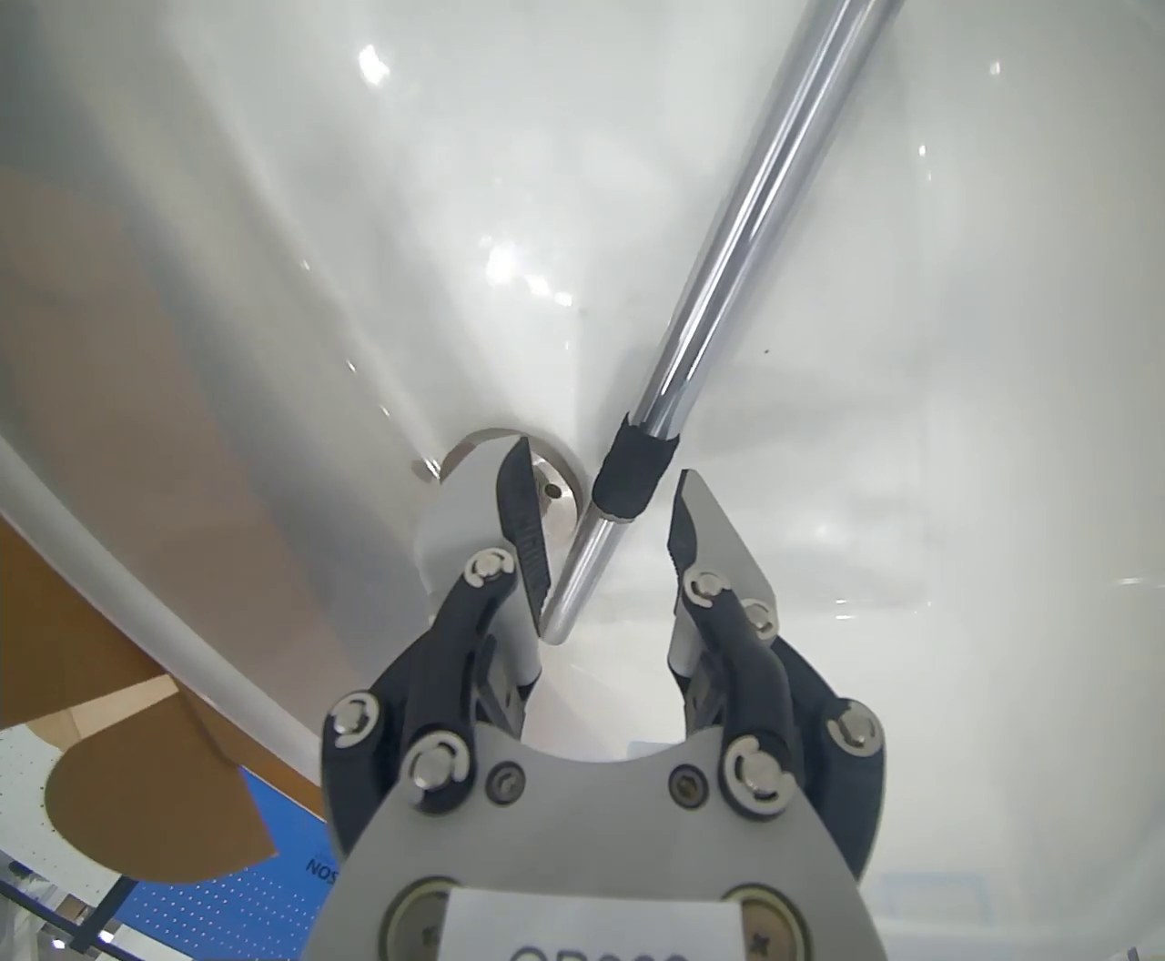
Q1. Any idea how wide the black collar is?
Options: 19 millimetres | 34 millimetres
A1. 19 millimetres

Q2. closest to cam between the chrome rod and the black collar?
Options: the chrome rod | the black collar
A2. the chrome rod

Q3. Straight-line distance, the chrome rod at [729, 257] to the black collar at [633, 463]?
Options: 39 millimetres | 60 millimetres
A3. 60 millimetres

